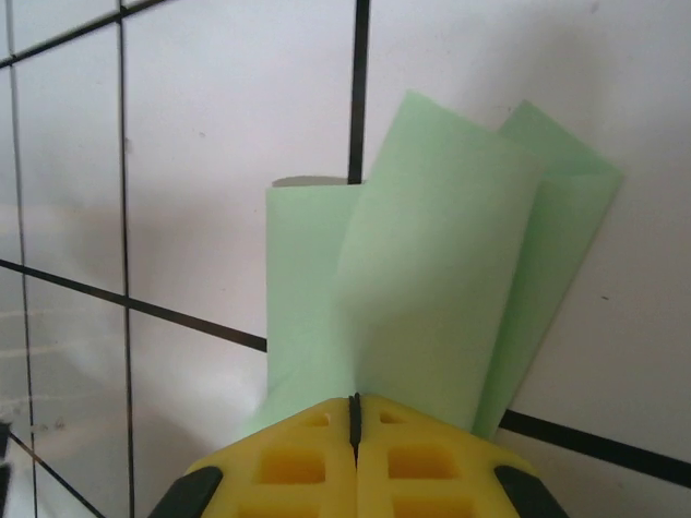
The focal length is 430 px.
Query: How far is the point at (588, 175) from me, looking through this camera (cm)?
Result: Approx. 6.9 cm.
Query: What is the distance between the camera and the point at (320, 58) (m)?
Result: Approx. 0.098 m.
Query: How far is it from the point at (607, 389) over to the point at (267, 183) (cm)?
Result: Approx. 8.5 cm.
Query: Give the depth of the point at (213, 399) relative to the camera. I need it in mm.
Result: Approx. 131 mm.
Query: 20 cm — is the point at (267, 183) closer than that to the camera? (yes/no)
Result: Yes.
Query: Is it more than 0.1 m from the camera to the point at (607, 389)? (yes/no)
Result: No.
